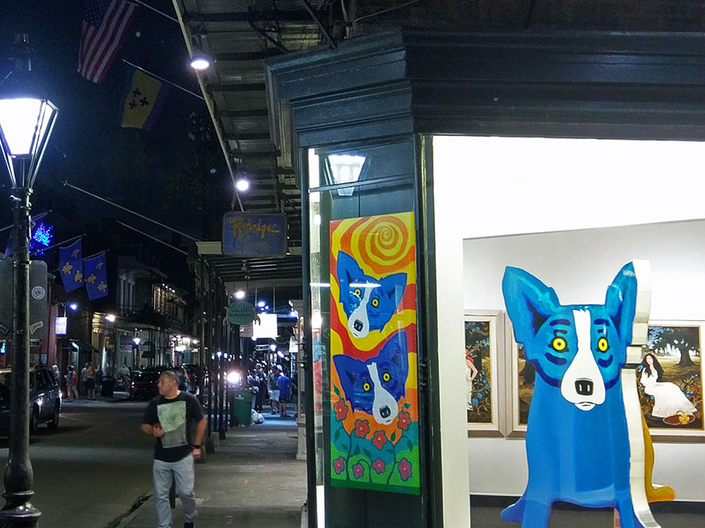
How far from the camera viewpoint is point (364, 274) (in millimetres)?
6602

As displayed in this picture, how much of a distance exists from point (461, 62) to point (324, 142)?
104cm

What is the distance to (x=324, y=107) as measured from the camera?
674 cm

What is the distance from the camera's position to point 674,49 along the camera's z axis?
20.8ft

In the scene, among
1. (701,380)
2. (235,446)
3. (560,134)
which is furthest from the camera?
(235,446)

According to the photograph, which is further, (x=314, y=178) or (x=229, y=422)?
(x=229, y=422)

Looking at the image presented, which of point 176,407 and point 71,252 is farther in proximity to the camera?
point 71,252

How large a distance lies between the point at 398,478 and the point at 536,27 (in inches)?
109

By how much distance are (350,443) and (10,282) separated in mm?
2363

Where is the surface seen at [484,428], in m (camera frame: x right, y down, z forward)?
(1.09, 1.39, 9.38)

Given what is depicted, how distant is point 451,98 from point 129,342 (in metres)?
74.1

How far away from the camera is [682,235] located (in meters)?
10.2

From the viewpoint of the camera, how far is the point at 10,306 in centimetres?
653

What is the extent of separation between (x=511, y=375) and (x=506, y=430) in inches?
20.1

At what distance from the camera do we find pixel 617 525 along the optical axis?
7808 mm

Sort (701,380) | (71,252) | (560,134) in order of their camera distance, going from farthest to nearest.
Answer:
(71,252), (701,380), (560,134)

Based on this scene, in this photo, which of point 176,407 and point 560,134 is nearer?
point 560,134

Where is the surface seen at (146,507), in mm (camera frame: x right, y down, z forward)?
(-2887, 3392, 14857)

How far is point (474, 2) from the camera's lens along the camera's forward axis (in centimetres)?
673

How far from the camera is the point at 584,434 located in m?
7.44

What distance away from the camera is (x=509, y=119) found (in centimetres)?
641

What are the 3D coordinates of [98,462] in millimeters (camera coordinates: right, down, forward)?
(-4923, 3856, 20505)

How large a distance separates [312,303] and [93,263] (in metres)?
25.4
